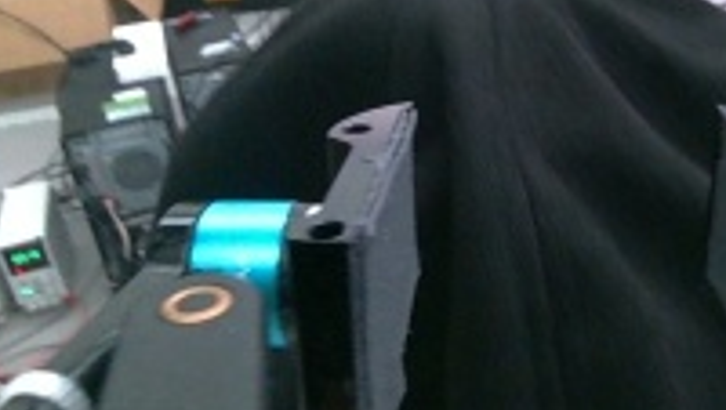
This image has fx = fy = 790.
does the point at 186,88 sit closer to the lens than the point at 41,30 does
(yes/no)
yes
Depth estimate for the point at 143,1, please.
about 2.33 m
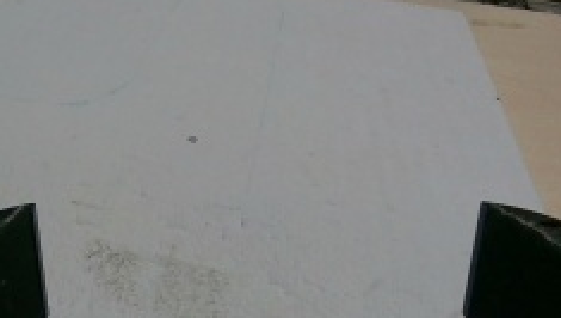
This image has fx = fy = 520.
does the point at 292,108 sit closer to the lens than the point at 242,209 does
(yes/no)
no
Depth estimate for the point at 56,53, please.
about 0.28 m
